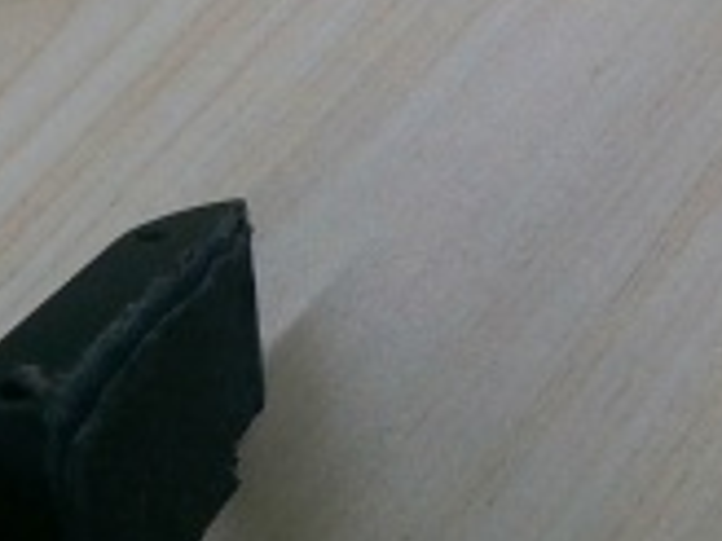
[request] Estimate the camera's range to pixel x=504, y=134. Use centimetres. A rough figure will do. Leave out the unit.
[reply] 12
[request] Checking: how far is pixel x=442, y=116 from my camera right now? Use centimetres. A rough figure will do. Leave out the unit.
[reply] 12
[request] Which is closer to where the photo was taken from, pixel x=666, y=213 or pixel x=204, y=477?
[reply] pixel x=204, y=477
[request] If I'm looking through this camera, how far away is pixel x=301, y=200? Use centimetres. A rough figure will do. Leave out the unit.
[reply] 12
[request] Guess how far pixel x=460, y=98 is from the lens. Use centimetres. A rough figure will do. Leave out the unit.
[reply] 12
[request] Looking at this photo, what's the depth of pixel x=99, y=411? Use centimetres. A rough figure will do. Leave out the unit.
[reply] 7
